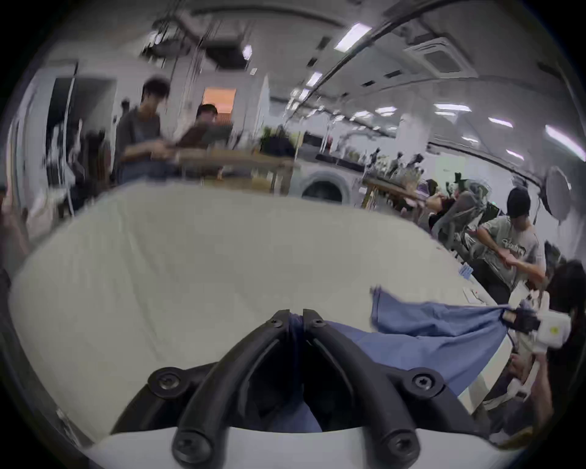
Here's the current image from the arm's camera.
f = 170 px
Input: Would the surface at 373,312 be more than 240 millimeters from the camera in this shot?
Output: Yes
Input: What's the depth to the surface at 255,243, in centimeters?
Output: 51.3
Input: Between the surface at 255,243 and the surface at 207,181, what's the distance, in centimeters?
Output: 126.0
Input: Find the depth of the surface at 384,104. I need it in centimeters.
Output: 542.4
